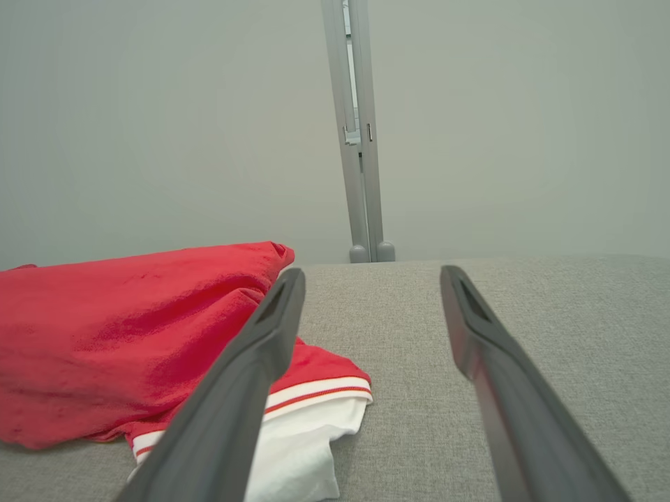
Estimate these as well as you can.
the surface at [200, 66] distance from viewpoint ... 596 mm
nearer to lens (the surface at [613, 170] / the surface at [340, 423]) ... The surface at [340, 423]
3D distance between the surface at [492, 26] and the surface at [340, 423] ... 597 mm
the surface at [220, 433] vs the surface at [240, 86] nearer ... The surface at [220, 433]
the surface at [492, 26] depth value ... 510 mm
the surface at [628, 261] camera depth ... 376 mm
